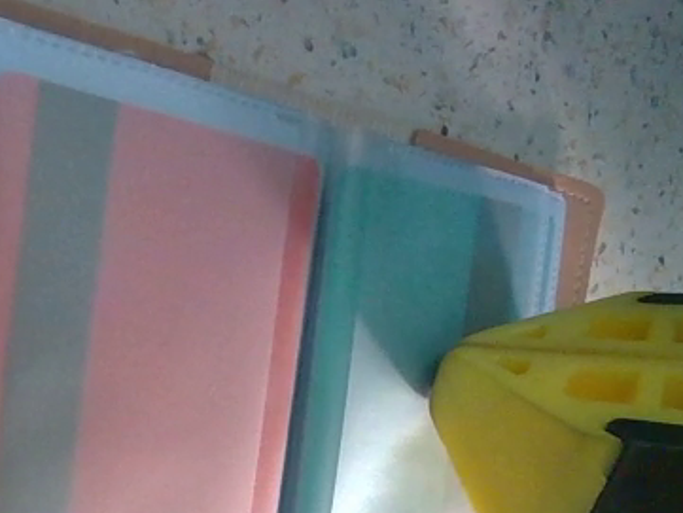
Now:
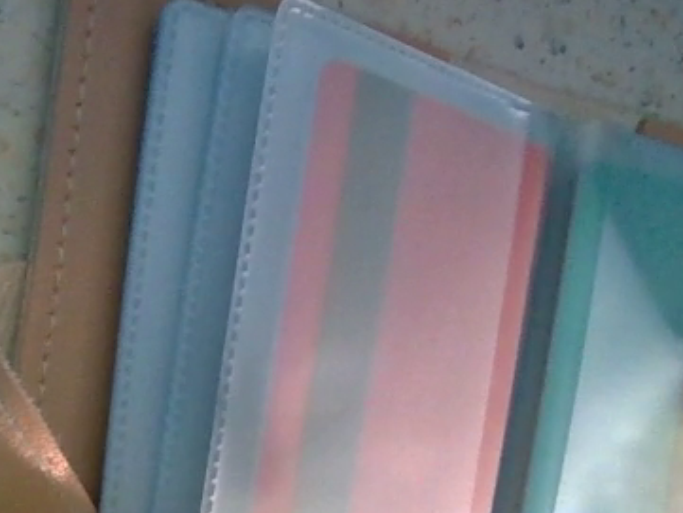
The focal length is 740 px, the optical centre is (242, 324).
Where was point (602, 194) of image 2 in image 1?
[389, 193]
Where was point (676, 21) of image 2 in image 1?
[465, 30]
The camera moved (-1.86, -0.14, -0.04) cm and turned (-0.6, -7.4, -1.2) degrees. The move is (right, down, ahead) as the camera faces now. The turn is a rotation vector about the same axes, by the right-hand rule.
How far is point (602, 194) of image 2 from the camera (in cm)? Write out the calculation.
Same point in image 1: (389, 193)
Lens distortion: small
Without the rotation = (389, 193) rotated by (0.6, 7.4, 1.2) degrees = (495, 184)
Parallax in x = 495 - 602 = -107 px
Pixels from centre = 495 - 242 = 253 px
Depth = (focal length * move right - pixels from centre * move ahead) / parallax = (740 * (-1.86) - 253 * (-0.04)) / (-107) = (-1376.4 - (-10.12)) / (-107) = -1366.28 / (-107) = 12.8 cm
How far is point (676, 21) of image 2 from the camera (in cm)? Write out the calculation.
Same point in image 1: (465, 30)
Lens distortion: small
Without the rotation = (465, 30) rotated by (0.6, 7.4, 1.2) degrees = (582, 12)
Parallax in x = 582 - 676 = -94 px
Pixels from centre = 582 - 242 = 340 px
Depth = (focal length * move right - pixels from centre * move ahead) / parallax = (740 * (-1.86) - 340 * (-0.04)) / (-94) = (-1376.4 - (-13.6)) / (-94) = -1362.8 / (-94) = 14.5 cm
